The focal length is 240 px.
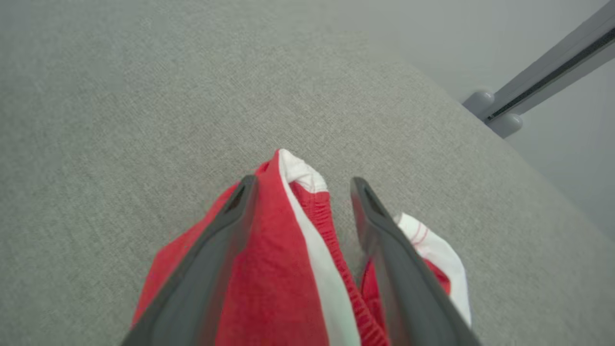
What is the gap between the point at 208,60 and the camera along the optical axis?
0.20 m

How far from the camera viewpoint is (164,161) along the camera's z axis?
0.16m

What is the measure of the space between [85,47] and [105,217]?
15.6 cm

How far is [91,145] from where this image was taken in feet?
0.52

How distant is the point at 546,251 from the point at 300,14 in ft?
1.09

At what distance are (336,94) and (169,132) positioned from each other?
0.14 meters

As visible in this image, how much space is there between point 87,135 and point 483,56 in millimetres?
587

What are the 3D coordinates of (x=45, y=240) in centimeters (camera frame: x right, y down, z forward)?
(-15.7, 4.4, 13.4)

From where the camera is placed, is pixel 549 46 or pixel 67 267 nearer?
pixel 67 267

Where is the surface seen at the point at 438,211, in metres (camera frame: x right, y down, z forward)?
(0.105, 0.033, 0.182)

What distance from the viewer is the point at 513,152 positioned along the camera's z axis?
25.0cm

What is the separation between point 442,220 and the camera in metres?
0.18

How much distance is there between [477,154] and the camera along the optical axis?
22.2 centimetres

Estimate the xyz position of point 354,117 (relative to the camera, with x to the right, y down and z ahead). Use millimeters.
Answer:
(44, -45, 206)

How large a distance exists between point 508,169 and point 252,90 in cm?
25.7

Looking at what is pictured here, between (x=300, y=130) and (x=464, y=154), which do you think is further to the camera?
(x=464, y=154)

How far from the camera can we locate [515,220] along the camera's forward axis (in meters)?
0.20

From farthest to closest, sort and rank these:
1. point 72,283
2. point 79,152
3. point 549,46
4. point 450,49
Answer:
point 450,49, point 549,46, point 79,152, point 72,283

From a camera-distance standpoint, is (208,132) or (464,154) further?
(464,154)

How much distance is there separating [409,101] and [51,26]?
34.0 cm

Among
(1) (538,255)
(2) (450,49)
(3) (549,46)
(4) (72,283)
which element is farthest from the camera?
(2) (450,49)

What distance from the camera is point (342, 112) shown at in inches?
8.11

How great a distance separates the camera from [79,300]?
4.96 inches
